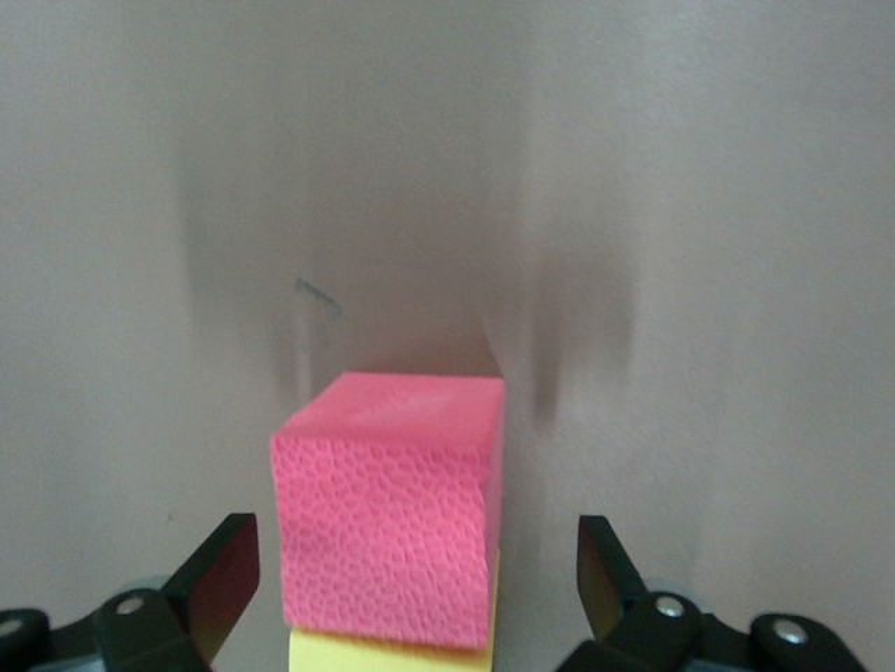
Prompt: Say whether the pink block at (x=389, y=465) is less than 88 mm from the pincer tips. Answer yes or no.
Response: yes

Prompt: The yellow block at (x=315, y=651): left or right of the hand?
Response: left

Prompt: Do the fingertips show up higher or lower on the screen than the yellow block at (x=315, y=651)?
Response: higher

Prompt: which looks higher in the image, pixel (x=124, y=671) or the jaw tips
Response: the jaw tips

